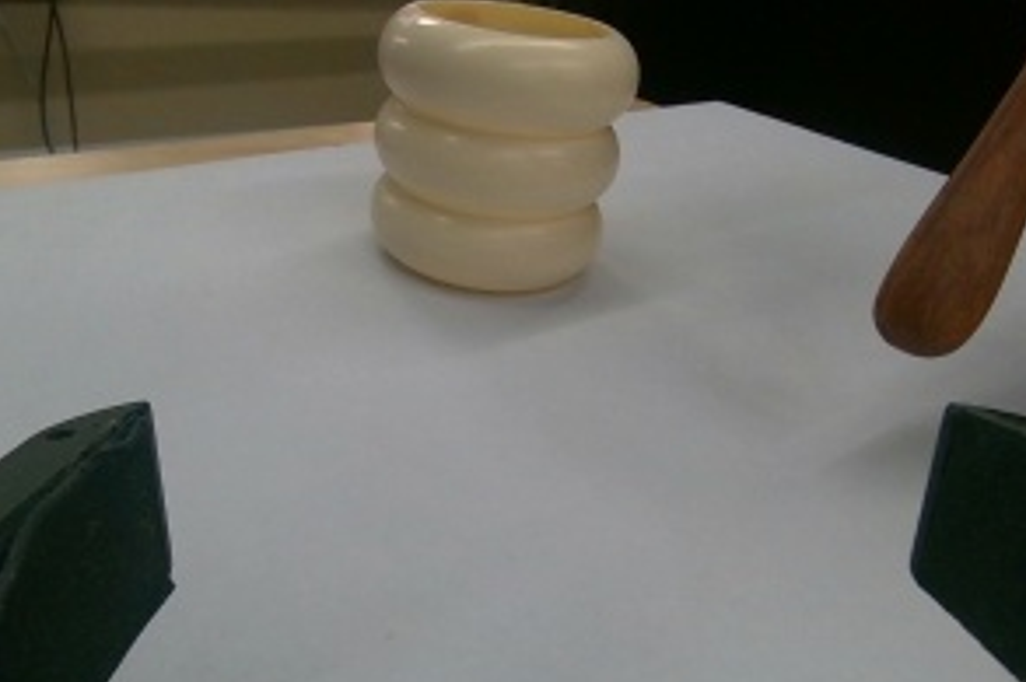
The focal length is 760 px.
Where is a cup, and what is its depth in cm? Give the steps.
Location: (505, 145)
Edge pixels: (375, 131), (618, 162)
Size in the image = √((618 − 375)² + (162 − 131)²) = 245 px
Actual size ≈ 9.9 cm
Depth = focal length × actual size / size in the image = 760 × 9.9 / 245 = 30.7 cm
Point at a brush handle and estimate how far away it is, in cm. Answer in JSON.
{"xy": [985, 208], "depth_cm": 21.9}
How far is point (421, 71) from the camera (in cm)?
27.6
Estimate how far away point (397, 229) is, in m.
0.32
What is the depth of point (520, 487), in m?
0.22
